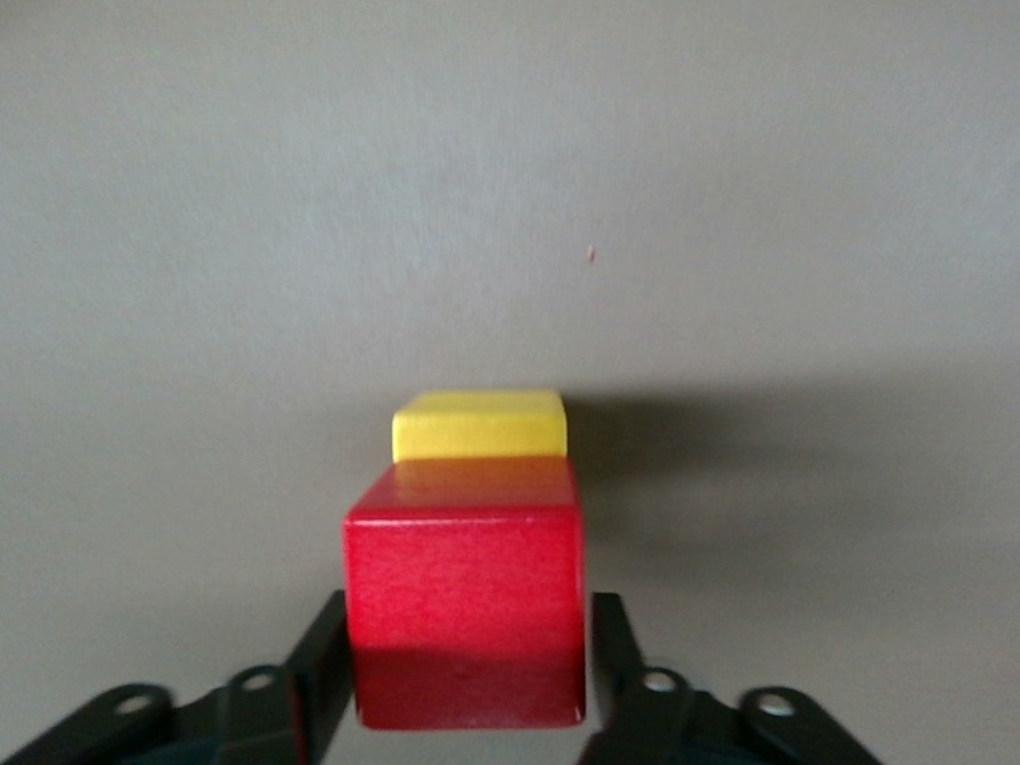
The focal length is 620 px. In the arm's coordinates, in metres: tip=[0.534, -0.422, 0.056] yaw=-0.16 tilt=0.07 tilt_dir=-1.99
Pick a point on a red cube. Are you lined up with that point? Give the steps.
Red cube: pixel (462, 549)
Going straight down, the gripper lands at: (476, 622)
Gap right in the image ≈ 0.001 m
Gap up in the image ≈ 0.035 m
Image right, in the arm's axes = (cos(yaw), sin(yaw)) = (cos(-0.16), sin(-0.16)) = (0.987, -0.159)
Image up, in the arm's axes = (-sin(yaw), cos(yaw)) = (0.159, 0.987)
Move = gap right × image right + gap up × image up = 0.001 × (0.987, -0.159) + 0.035 × (0.159, 0.987) = (0.007, 0.034) m
Target = tip + move = (0.534, -0.422) + (0.007, 0.034) = (0.541, -0.388) m
Length of the move = √(0.007² + 0.034²) = 0.035 m
Lined up (within 0.02 m)? 0.035 ≥ 0.02, so no
